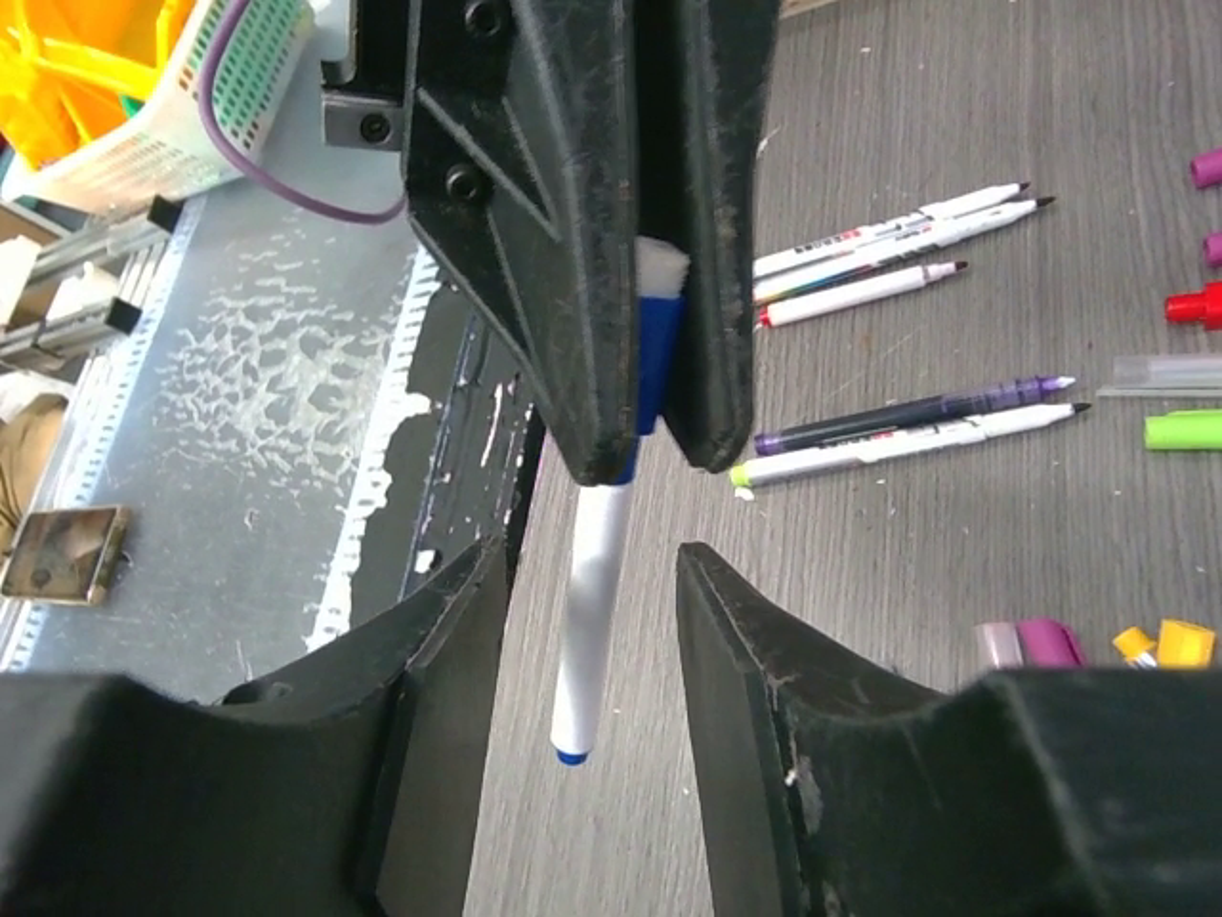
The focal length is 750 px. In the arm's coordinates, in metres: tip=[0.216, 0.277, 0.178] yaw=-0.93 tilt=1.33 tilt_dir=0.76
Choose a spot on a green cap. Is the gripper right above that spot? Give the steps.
Green cap: pixel (1180, 428)
Spot straight below the gripper: (804, 676)
Offset right in the image ≈ 0.136 m
Offset up in the image ≈ 0.066 m
Image right, in the arm's axes = (cos(yaw), sin(yaw)) = (cos(-0.93), sin(-0.93)) = (0.598, -0.802)
Image up, in the arm's axes = (-sin(yaw), cos(yaw)) = (0.802, 0.598)
Move = offset right · image right + offset up · image up = 0.136 · (0.598, -0.802) + 0.066 · (0.802, 0.598) = (0.134, -0.070) m
Goal = tip + move = (0.216, 0.277) + (0.134, -0.070) = (0.350, 0.207) m
Distance to move = √(0.134² + (-0.070)²) = 0.151 m
Lined up (within 0.02 m)? 0.151 ≥ 0.02, so no
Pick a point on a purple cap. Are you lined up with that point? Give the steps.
Purple cap: pixel (1215, 237)
Spot straight below the gripper: (804, 676)
Offset right in the image ≈ 0.162 m
Offset up in the image ≈ 0.129 m
Image right, in the arm's axes = (cos(yaw), sin(yaw)) = (cos(-0.93), sin(-0.93)) = (0.598, -0.802)
Image up, in the arm's axes = (-sin(yaw), cos(yaw)) = (0.802, 0.598)
Move = offset right · image right + offset up · image up = 0.162 · (0.598, -0.802) + 0.129 · (0.802, 0.598) = (0.200, -0.053) m
Goal = tip + move = (0.216, 0.277) + (0.200, -0.053) = (0.416, 0.224) m
Distance to move = √(0.200² + (-0.053)²) = 0.207 m
Lined up (within 0.02 m)? 0.207 ≥ 0.02, so no
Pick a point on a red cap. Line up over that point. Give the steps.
Red cap: pixel (1190, 306)
Spot straight below the gripper: (804, 676)
Offset right in the image ≈ 0.150 m
Offset up in the image ≈ 0.108 m
Image right, in the arm's axes = (cos(yaw), sin(yaw)) = (cos(-0.93), sin(-0.93)) = (0.598, -0.802)
Image up, in the arm's axes = (-sin(yaw), cos(yaw)) = (0.802, 0.598)
Move = offset right · image right + offset up · image up = 0.150 · (0.598, -0.802) + 0.108 · (0.802, 0.598) = (0.176, -0.056) m
Goal = tip + move = (0.216, 0.277) + (0.176, -0.056) = (0.392, 0.221) m
Distance to move = √(0.176² + (-0.056)²) = 0.185 m
Lined up before the move (within 0.02 m)? 0.185 ≥ 0.02, so no
